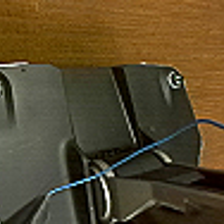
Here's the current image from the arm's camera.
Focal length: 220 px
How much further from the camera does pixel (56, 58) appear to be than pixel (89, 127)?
11.1 cm
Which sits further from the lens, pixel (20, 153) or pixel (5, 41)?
pixel (5, 41)
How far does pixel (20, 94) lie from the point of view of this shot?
45.0 cm
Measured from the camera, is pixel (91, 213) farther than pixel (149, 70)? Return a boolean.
false
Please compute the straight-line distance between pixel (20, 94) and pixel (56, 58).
25.1 cm
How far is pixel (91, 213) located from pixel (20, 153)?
18.7 cm
